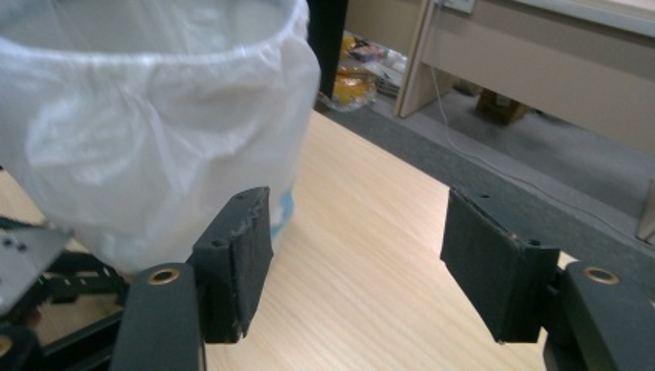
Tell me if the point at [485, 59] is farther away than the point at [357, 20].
No
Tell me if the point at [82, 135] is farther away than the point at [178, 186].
No
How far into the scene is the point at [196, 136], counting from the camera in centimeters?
Roughly 18 centimetres
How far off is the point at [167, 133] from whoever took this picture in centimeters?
Roughly 17 centimetres
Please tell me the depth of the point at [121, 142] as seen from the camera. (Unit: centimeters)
Roughly 17 centimetres
